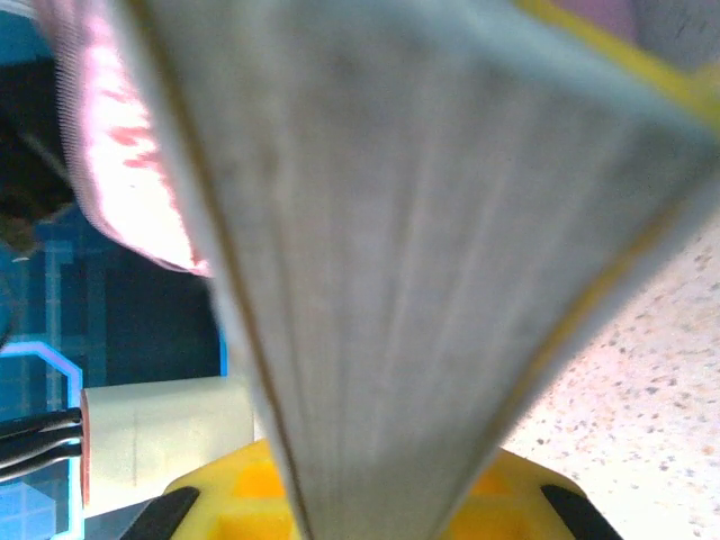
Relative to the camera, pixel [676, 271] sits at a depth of 7.6 inches.
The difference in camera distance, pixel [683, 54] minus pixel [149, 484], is -13.5 inches.
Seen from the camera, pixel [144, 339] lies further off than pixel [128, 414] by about 7.0 inches.
